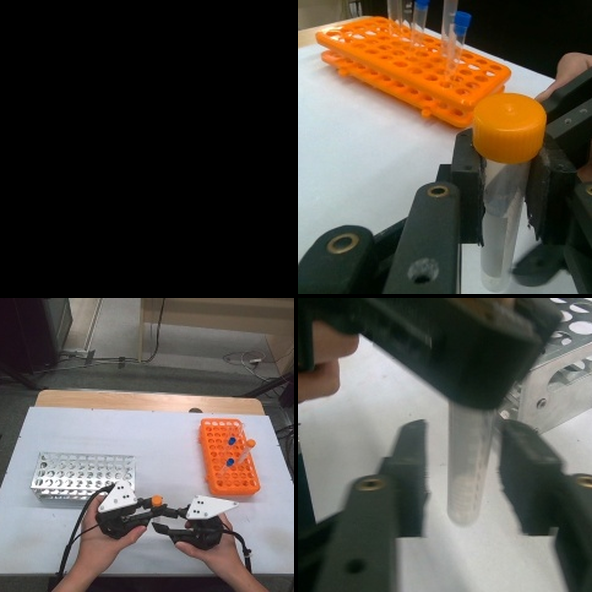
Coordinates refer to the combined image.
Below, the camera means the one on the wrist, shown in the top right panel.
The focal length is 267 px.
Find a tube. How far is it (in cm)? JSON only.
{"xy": [503, 202], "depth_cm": 9.4}
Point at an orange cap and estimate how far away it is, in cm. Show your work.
Pixel: (509, 126)
Opposite edges: (472, 128), (544, 128)
Span in the image = 544 − 472 = 72 px
Physical span ≈ 2.4 cm
Distance = focal length × physical span / span in the image = 267 × 2.4 / 72 = 8.9 cm
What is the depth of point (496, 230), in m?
0.098
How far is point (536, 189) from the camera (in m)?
0.087
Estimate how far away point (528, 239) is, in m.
0.223
